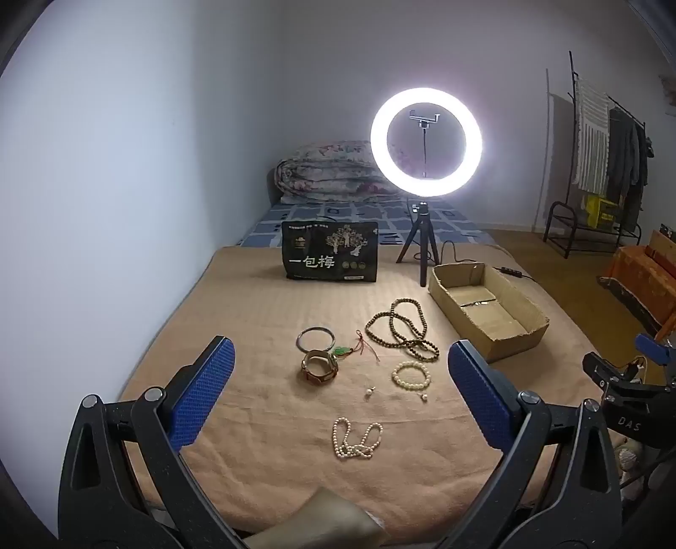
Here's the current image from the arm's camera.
In this image, the depth of point (476, 90) is roughly 138.4 centimeters.
The distance from point (170, 249) to point (211, 419) is 41.1 centimeters.
From the lens, point (246, 192) is about 101.5 centimeters away.
